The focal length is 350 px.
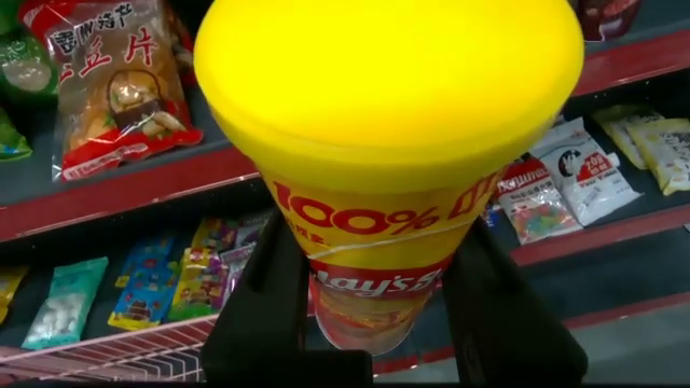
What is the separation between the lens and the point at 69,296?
79.3 cm

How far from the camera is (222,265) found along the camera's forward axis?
2.540 feet

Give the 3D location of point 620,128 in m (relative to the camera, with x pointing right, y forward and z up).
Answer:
(0.634, 0.794, 0.169)

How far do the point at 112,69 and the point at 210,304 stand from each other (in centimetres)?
49.1

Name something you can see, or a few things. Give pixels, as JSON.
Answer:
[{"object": "chip can", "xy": [377, 205]}]

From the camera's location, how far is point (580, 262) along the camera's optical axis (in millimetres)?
1018

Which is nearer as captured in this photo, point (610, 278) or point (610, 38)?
point (610, 38)

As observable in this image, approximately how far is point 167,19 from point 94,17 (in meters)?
0.082

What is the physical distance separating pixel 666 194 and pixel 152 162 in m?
0.914

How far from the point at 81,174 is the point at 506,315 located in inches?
18.86

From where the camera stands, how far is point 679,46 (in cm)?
36.7

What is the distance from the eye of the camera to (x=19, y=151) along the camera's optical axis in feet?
1.591

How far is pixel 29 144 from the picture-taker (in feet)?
1.641

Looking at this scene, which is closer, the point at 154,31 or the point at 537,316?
the point at 537,316

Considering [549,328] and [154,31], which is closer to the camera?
[549,328]

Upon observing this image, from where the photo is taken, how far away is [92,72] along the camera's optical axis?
416mm

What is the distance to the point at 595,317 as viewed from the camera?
0.949 metres

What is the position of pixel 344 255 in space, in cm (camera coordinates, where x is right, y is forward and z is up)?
(0.0, 7.2, -1.1)
